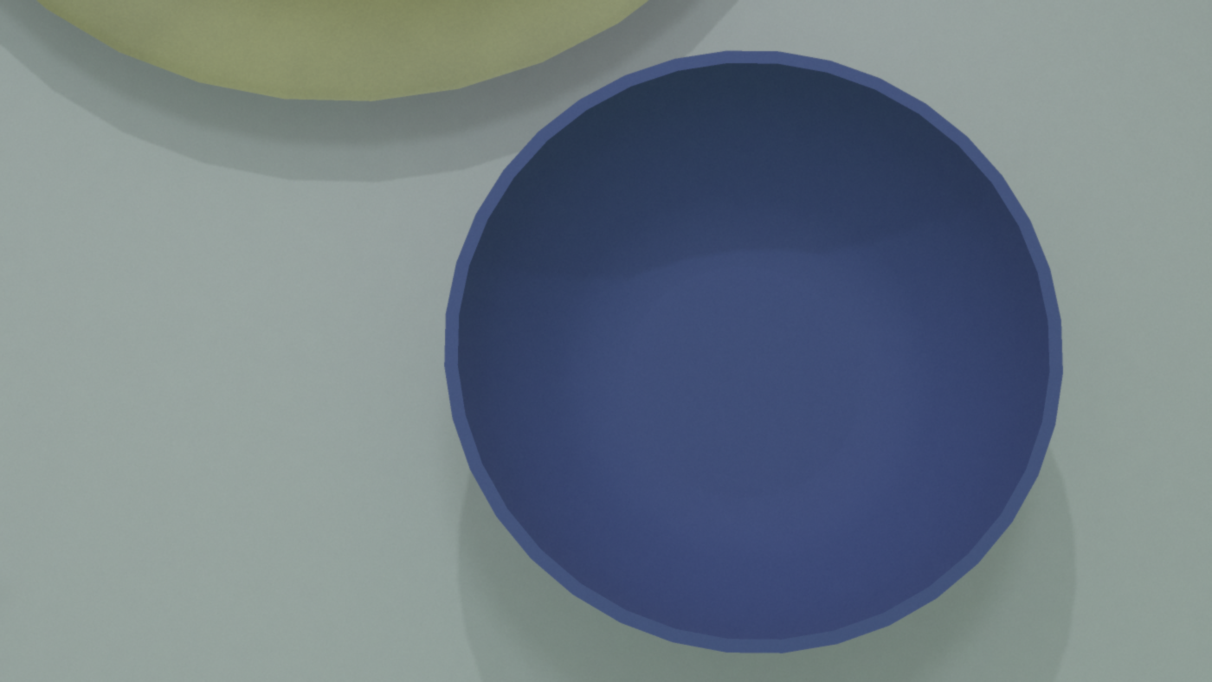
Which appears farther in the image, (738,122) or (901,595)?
(738,122)

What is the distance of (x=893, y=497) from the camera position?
22.25 inches

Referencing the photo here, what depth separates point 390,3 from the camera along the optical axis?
0.592 metres

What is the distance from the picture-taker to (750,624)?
21.13 inches

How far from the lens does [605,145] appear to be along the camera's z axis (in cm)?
56.4

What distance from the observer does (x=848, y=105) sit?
561mm

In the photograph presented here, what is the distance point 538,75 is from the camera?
600 mm

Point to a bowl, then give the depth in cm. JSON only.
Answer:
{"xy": [753, 351], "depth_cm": 58.0}

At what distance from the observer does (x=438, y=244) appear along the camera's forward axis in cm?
59.0

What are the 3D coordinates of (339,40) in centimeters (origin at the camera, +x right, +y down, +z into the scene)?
(-6.4, -7.3, 58.7)

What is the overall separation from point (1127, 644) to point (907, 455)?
6.8 cm

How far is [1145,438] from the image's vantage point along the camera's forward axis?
1.904ft

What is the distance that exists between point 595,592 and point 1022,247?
0.124 meters

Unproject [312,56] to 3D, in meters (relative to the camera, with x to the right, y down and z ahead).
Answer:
(-0.071, -0.069, 0.584)

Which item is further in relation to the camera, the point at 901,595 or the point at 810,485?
the point at 810,485

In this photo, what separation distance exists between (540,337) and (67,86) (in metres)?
0.136

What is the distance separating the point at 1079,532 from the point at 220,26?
0.239 metres
